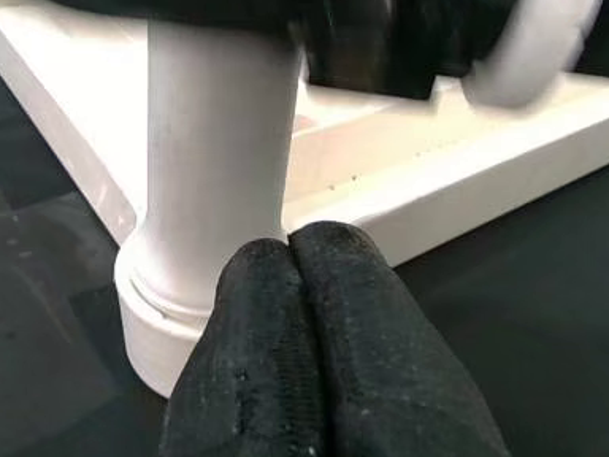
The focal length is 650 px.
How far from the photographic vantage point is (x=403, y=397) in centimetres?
6.0

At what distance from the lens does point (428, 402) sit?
6.0 centimetres

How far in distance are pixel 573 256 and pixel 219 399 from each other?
221 mm

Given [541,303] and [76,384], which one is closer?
[76,384]

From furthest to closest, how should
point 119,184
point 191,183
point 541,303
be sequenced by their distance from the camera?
1. point 541,303
2. point 119,184
3. point 191,183

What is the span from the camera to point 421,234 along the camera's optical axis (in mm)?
220

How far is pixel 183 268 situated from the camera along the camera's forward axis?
15.0 centimetres

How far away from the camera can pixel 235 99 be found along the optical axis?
118 mm

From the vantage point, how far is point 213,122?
0.402 feet

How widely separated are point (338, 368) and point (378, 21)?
51 millimetres

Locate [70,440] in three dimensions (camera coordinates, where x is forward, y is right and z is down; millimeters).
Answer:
(166, -61, 56)

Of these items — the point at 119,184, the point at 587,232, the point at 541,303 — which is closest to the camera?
the point at 119,184

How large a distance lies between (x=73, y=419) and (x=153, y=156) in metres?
0.08

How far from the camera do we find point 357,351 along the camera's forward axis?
0.07 meters

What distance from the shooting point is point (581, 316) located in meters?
0.23

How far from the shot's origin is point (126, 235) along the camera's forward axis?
206mm

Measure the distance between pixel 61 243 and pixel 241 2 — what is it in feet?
0.51

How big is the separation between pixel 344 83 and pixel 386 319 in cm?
4.5

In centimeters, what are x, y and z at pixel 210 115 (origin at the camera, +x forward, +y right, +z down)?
(12.1, -1.8, -2.2)

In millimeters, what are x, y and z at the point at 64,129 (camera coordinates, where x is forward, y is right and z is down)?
(232, -90, -37)

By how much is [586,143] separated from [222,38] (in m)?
0.20

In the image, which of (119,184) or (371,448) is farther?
(119,184)

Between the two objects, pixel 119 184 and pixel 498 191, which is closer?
pixel 119 184
